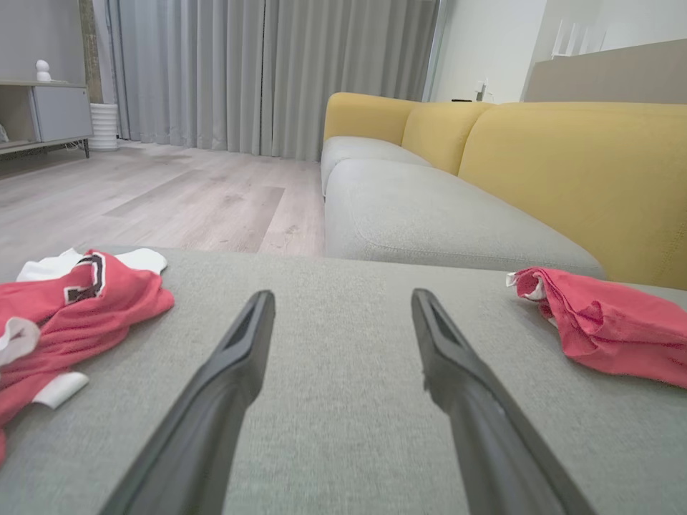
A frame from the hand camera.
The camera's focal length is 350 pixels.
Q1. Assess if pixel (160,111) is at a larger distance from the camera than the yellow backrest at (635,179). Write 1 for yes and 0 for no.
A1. 1

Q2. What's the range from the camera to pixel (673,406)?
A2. 0.26 meters

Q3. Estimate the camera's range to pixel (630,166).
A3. 0.76 meters

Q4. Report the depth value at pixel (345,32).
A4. 3.27 meters

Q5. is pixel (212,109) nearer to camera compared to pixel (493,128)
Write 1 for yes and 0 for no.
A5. 0

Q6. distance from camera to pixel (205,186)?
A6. 2.19 meters

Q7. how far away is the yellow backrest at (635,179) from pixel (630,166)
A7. 0.04 meters

